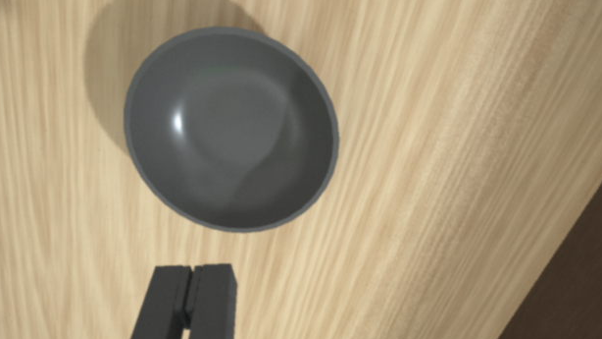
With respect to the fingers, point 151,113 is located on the left.
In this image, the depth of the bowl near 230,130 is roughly 22cm.
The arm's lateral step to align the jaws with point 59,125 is 10cm left.
